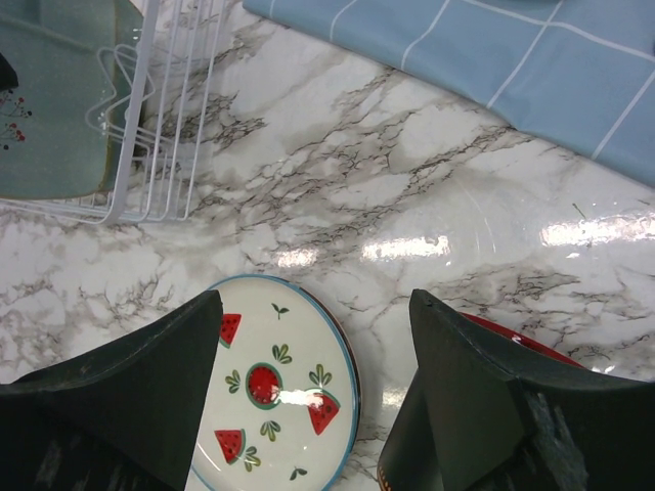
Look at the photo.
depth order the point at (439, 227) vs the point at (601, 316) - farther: point at (439, 227)
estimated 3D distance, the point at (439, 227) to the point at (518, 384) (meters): 0.27
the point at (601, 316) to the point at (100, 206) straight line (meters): 0.55
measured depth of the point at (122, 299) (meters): 0.48
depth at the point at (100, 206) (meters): 0.51
